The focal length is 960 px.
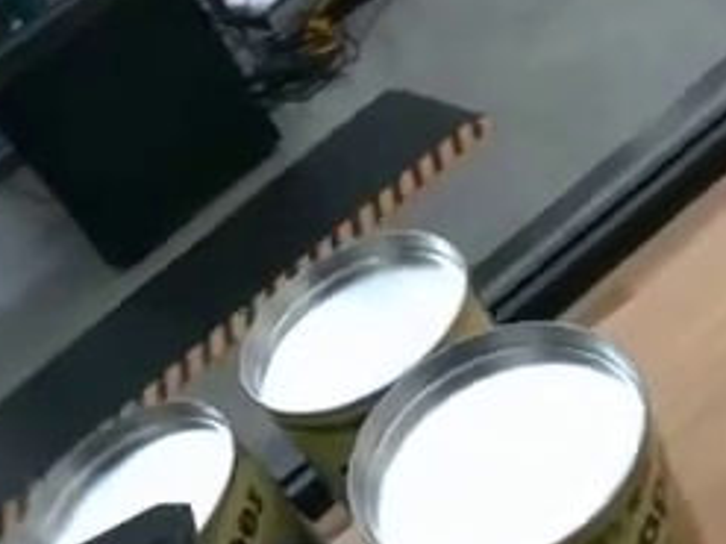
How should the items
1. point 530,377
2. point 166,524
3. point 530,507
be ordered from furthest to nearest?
point 530,377
point 530,507
point 166,524

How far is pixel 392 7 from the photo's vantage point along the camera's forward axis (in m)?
3.260

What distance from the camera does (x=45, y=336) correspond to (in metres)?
2.543

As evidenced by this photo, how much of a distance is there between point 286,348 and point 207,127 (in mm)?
2457

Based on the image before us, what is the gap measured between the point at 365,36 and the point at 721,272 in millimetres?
2926

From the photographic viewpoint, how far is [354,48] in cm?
313.9

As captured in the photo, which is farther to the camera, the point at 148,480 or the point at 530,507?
the point at 148,480

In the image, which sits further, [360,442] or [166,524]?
[360,442]

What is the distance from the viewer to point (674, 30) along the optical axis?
92.50 inches

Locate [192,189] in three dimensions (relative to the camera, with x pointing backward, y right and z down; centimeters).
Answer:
(-269.8, -46.6, -21.9)

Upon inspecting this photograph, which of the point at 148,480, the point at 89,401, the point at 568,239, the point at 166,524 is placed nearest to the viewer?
the point at 166,524

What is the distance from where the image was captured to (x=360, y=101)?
2834 millimetres

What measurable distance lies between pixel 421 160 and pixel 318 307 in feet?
6.815

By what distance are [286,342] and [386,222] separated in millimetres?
2017

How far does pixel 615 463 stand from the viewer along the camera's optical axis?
0.610ft

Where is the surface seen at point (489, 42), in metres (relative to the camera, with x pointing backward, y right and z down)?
(-2.745, 0.359, -0.635)

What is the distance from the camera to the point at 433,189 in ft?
7.563

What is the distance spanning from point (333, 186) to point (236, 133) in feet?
1.388

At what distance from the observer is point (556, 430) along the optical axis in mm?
200

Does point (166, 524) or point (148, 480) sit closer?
point (166, 524)

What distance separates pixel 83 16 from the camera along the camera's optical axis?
240.2cm

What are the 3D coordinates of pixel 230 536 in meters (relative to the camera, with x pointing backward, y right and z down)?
(-0.235, -0.033, 0.066)

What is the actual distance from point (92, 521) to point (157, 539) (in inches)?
6.69
